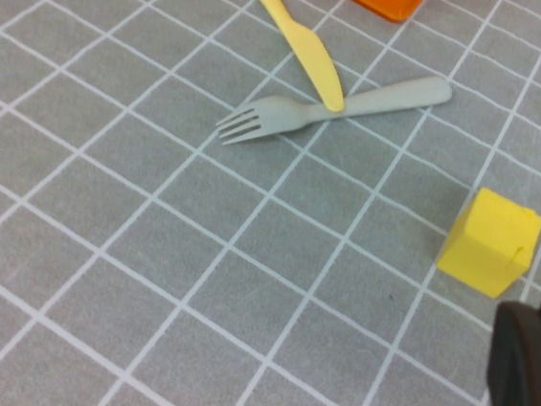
1. Please work out how wide the yellow cube located at x=491, y=241 is. Answer in cm.
4.3 centimeters
2. How much distance separates the camera from the yellow cube located at x=491, y=241? Answer in cm.
28.3 centimeters
